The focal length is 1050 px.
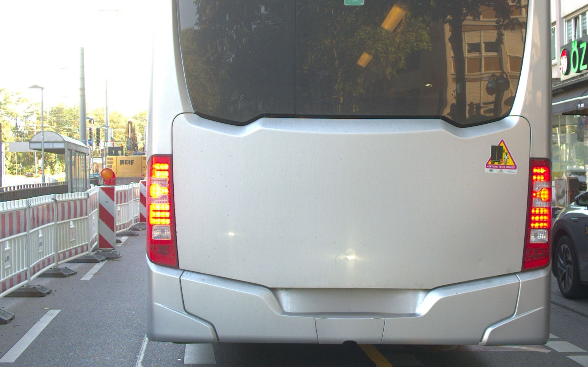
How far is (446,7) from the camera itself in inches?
244

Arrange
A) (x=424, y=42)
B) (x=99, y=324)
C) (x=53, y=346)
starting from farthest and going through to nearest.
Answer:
(x=99, y=324) > (x=53, y=346) > (x=424, y=42)

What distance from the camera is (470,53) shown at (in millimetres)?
6282

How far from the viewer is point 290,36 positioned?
628cm

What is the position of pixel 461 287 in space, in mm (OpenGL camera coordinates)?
(1015, -639, -6265)

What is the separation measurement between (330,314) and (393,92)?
1.37 meters

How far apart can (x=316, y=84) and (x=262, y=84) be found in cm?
32

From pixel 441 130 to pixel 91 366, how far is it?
3.35 metres

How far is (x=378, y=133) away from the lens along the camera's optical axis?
631 centimetres

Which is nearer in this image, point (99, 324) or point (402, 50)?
point (402, 50)

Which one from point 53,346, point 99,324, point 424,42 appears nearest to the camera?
point 424,42

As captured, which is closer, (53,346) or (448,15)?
(448,15)

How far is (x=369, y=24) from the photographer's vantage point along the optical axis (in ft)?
20.6

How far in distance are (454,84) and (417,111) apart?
0.88 feet

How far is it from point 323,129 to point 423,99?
63cm

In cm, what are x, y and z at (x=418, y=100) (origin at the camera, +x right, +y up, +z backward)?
(76, 47, -626)

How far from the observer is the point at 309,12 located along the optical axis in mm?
6278

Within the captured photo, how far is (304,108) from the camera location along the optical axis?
6.29 m

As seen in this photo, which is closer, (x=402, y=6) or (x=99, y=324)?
(x=402, y=6)

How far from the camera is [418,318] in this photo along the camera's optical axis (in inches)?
248

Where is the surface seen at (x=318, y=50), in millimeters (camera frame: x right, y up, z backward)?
(154, 763, -6231)

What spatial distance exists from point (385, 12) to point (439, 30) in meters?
0.34

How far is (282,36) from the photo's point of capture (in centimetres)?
628
